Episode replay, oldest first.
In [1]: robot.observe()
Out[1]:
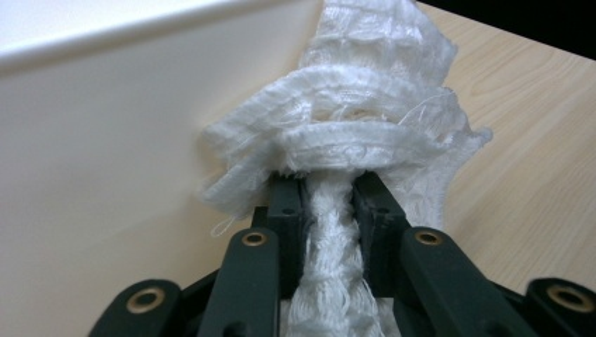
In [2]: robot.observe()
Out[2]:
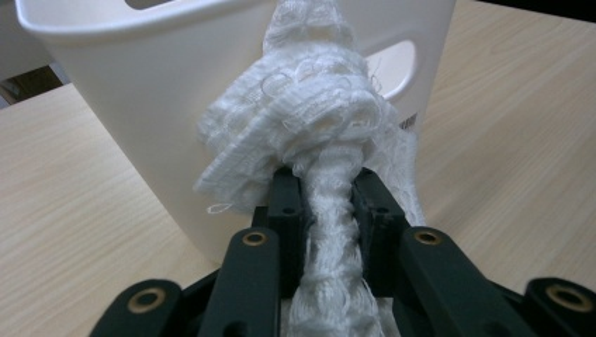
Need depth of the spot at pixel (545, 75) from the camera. 29.2cm
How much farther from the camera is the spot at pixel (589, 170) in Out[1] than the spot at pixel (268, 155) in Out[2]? 12.0cm
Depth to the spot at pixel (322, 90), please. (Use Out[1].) 9.2cm
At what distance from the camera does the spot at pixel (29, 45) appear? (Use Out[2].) 124.8cm
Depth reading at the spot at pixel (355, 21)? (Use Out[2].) 9.4cm
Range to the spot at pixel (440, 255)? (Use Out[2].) 6.4cm
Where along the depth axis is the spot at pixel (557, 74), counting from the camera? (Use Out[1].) 28.3cm
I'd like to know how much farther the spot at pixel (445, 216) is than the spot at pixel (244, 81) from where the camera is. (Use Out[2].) 11.2cm
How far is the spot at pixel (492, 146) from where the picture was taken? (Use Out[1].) 23.0cm
